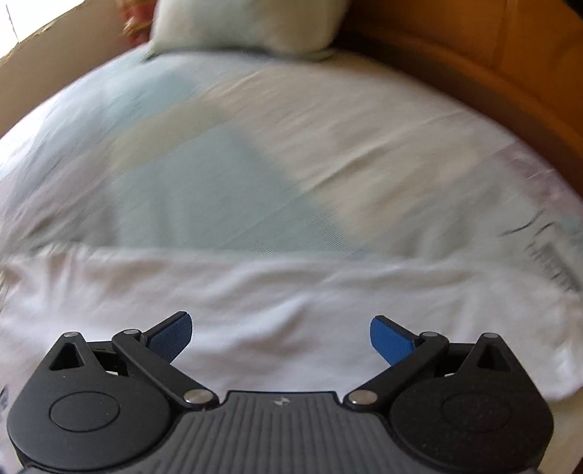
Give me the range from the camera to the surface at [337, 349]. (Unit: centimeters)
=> 14.8 cm
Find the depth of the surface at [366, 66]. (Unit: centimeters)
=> 39.6 cm
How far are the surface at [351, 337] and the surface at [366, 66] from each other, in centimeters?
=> 43.4 cm
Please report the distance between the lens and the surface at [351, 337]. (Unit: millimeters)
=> 152 mm
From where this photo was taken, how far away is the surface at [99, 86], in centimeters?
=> 56.8 cm
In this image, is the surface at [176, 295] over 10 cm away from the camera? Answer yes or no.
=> Yes
